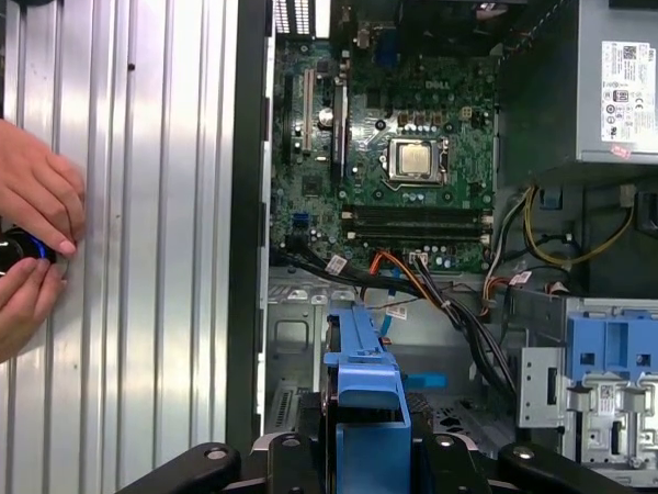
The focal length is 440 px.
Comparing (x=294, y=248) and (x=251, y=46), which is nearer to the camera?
(x=251, y=46)

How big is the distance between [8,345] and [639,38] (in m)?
0.633

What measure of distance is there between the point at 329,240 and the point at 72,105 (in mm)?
324

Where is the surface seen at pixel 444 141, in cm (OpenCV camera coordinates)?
(12.5, -11.4, 46.8)

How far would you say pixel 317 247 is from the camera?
0.464m

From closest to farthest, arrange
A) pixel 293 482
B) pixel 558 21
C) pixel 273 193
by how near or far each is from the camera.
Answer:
pixel 293 482 → pixel 558 21 → pixel 273 193

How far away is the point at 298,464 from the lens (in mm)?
100

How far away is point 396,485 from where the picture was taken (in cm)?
12.2

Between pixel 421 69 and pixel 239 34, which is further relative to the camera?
pixel 421 69

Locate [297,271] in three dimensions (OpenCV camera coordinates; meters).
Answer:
(-0.034, 0.027, 0.473)

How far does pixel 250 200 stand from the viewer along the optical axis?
1.018 ft

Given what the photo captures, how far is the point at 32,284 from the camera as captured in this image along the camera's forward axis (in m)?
0.430

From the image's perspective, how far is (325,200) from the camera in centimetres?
46.7

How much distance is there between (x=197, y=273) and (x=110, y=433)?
201 millimetres

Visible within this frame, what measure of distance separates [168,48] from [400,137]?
0.915 feet

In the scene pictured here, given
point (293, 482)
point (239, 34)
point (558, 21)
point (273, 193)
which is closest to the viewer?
point (293, 482)

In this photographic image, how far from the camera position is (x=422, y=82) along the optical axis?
47.1cm

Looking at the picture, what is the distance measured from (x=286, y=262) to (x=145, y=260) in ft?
0.561

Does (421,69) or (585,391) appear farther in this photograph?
(421,69)

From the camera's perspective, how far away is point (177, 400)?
48.1cm

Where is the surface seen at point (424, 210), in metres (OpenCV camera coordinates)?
(0.103, -0.039, 0.466)

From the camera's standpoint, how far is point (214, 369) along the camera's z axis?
48.2 centimetres

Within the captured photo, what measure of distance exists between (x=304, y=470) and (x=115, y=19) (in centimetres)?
54.4
